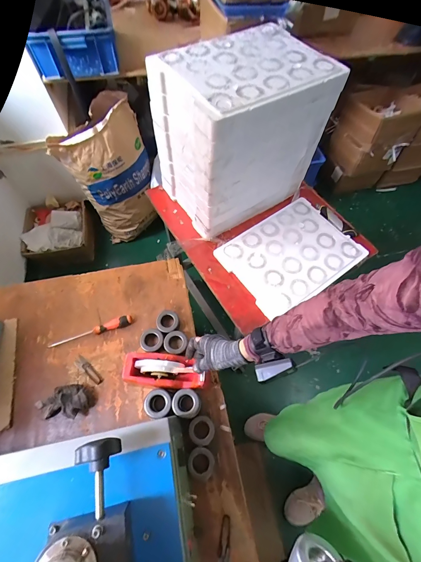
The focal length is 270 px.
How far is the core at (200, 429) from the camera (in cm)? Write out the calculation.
Edge pixels: (201, 415), (201, 446)
Actual size ≈ 7.3 cm
Apparent size = 446 - 415 = 31 px
Distance = focal length × actual size / apparent size = 270 × 7.3 / 31 = 63.6 cm
